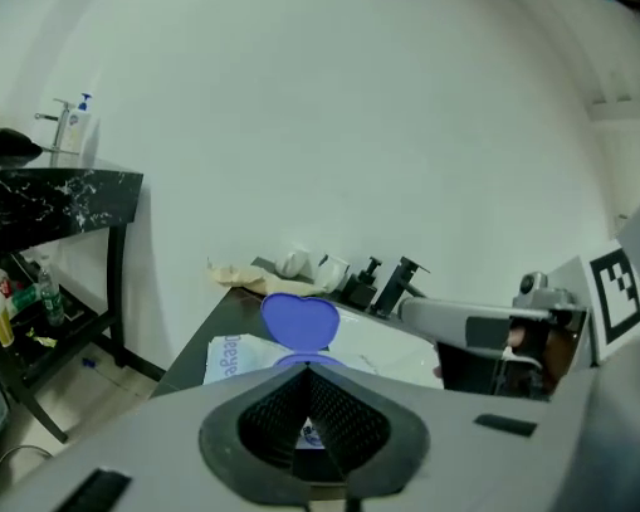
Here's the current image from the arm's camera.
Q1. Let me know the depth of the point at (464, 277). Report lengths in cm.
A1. 61.2cm

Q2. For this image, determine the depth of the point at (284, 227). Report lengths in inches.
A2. 19.8in

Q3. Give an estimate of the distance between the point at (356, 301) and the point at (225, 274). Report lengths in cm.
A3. 35.6cm

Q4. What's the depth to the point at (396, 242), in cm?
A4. 54.8cm

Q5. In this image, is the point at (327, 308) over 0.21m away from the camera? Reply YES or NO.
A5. YES

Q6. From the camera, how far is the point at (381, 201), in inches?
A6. 20.3in

